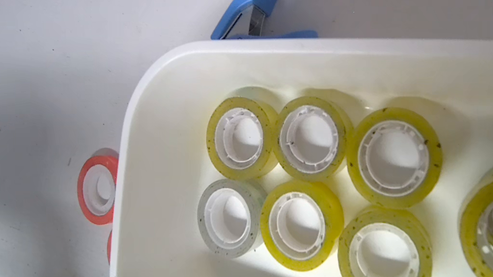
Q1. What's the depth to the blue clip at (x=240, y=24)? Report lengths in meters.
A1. 0.206 meters or so.

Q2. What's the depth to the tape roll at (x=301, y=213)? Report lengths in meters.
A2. 0.206 meters or so.

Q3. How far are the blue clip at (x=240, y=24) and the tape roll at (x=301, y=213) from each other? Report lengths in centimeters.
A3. Somewhere around 11.8 centimeters.

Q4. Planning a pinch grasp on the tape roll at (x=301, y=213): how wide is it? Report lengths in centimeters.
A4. I'd put it at 4.9 centimeters.

